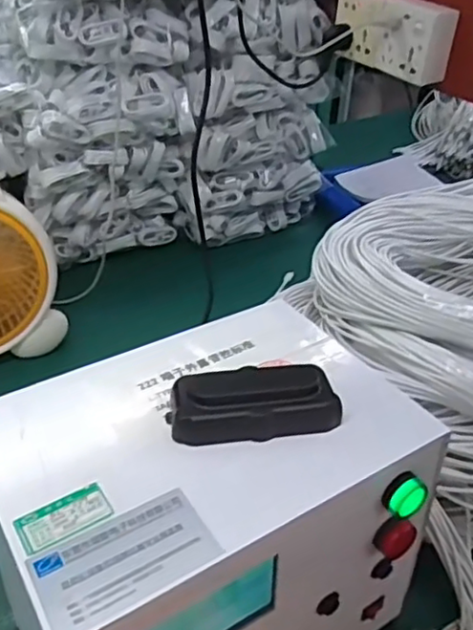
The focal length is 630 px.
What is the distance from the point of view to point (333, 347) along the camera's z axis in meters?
0.472

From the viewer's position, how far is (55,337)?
81.5cm

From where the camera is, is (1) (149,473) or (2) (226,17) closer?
(1) (149,473)

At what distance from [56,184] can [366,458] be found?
601mm

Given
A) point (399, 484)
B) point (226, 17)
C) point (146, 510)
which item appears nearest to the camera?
point (146, 510)

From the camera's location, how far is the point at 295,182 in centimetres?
103.8

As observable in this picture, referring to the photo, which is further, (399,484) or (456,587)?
(456,587)

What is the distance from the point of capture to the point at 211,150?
90.4 cm

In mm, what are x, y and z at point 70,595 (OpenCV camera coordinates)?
(-81, 136, 313)

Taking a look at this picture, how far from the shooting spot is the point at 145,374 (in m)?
0.451

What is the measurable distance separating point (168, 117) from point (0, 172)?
0.795 feet

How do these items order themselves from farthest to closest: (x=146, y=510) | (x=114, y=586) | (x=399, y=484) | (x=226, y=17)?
(x=226, y=17) → (x=399, y=484) → (x=146, y=510) → (x=114, y=586)

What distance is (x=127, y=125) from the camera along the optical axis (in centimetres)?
86.1

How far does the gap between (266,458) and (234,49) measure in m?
0.671

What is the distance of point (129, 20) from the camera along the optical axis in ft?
2.695

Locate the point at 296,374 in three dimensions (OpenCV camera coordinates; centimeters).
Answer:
(4.0, 3.9, 42.4)

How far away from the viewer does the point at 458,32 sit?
2.468ft

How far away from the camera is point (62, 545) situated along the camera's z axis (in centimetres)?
33.5

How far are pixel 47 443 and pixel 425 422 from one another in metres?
0.245

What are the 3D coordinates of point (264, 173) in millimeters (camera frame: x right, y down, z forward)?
(44, -227, 1006)

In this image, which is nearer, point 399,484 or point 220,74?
point 399,484

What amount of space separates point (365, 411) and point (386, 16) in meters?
0.565

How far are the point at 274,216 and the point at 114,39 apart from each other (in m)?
0.387
